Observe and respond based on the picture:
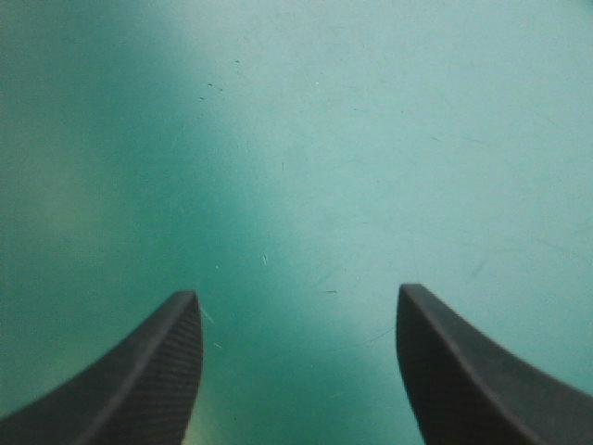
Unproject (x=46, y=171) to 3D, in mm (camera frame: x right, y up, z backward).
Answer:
(-189, 22, -355)

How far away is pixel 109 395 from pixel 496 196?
0.30 metres

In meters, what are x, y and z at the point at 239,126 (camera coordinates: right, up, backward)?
(-0.041, 0.056, -0.352)

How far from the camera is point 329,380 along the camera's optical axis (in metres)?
0.29

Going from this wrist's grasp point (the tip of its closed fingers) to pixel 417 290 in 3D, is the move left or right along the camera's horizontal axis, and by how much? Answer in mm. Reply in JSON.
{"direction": "right", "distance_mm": 28}

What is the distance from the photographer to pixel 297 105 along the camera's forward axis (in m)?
0.35

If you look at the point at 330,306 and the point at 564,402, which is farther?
the point at 330,306

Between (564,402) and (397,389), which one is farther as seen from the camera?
(397,389)

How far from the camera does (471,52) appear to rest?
0.35m

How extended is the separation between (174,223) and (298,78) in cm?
14.8

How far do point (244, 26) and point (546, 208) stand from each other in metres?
0.27

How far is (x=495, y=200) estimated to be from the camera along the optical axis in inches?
12.45

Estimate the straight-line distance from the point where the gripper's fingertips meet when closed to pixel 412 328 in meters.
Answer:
0.03

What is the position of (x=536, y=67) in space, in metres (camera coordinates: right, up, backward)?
(0.182, 0.099, -0.346)

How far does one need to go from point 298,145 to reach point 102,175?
151mm

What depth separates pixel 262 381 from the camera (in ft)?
0.96

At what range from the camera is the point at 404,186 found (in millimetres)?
325

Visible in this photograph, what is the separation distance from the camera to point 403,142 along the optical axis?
1.104 ft

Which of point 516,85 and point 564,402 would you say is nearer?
point 564,402

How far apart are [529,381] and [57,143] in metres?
0.37

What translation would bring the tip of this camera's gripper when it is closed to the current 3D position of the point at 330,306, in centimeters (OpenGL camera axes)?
(2.3, -4.0, -18.4)

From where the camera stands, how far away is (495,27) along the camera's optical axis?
1.184 ft

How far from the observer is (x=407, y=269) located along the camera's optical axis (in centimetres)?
30.7

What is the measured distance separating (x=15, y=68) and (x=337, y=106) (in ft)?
0.89

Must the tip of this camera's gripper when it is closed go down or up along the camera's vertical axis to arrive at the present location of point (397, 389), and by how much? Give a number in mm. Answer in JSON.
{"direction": "down", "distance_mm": 86}
